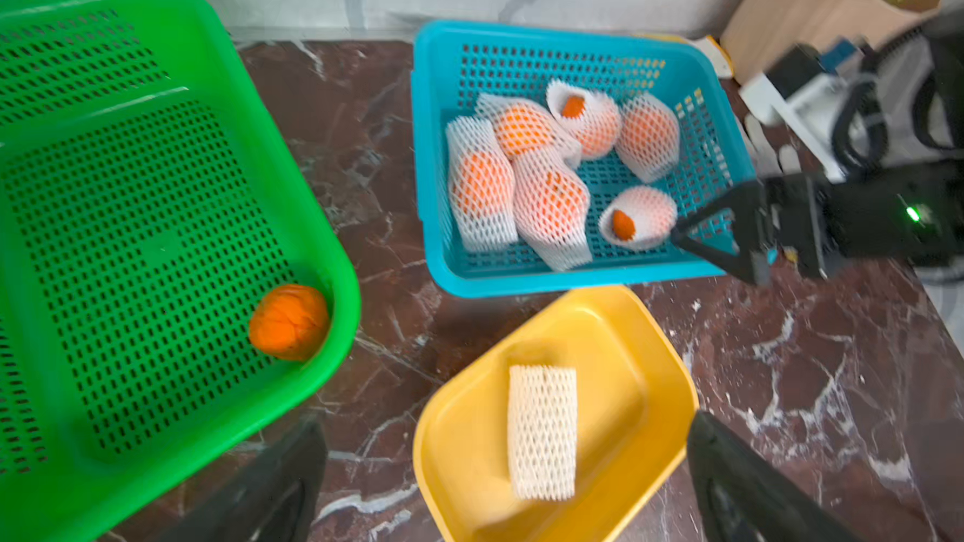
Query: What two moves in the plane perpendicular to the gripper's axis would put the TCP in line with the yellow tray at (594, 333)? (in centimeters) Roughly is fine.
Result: right by 10 cm, down by 19 cm
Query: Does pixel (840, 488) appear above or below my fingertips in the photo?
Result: below
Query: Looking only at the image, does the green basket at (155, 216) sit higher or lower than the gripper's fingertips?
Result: higher
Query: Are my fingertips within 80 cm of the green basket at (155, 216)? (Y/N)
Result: Y
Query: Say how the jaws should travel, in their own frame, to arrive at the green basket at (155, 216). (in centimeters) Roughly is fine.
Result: left by 33 cm, down by 6 cm, forward by 24 cm
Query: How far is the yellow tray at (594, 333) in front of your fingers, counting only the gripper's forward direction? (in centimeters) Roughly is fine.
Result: 25 cm
